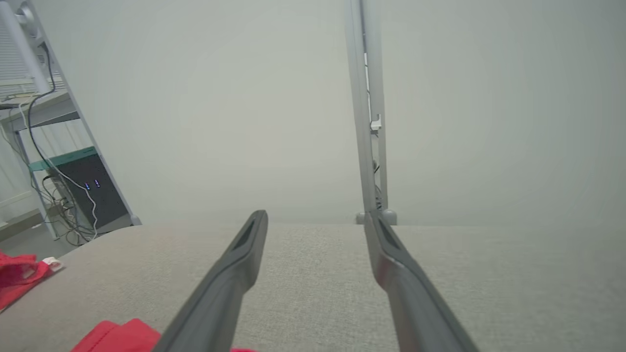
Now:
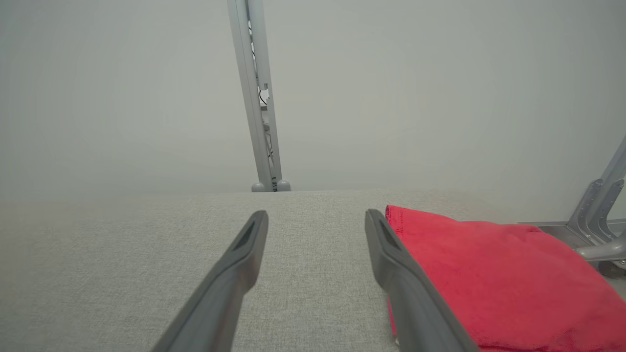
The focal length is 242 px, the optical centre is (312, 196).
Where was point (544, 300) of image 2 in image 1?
out of view
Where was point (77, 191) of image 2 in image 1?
[207, 212]
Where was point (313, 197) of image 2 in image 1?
[451, 234]
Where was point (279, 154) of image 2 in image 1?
[386, 180]
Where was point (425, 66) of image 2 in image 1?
[574, 76]
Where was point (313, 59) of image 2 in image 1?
[431, 82]
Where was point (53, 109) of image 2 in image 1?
[196, 145]
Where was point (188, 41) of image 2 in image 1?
[307, 80]
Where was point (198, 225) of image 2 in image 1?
[334, 259]
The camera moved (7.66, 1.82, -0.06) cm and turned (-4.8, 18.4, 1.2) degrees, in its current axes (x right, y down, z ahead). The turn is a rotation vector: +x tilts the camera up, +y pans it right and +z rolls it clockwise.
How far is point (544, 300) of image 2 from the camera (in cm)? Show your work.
Same point in image 1: out of view, so can't triangulate
Depth by eye ≈ 18.0 cm
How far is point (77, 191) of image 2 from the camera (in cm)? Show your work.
Same point in image 1: (207, 212)
Lens distortion: too large to triangulate
Depth by eye ≈ 72.2 cm
